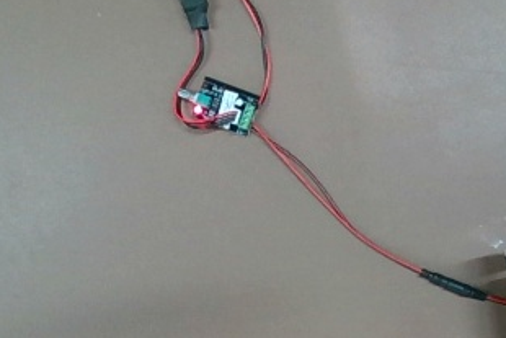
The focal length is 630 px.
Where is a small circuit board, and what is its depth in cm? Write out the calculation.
Position in the image: (227, 105)
Edges: (195, 95), (254, 117)
Size in pixels = √((254 − 195)² + (117 − 95)²) = 63 px
Real size ≈ 5.1 cm
Distance = focal length × real size / size in pixels = 630 × 5.1 / 63 = 51.0 cm
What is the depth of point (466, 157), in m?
0.533
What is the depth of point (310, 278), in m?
0.551
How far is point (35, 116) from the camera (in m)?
0.537
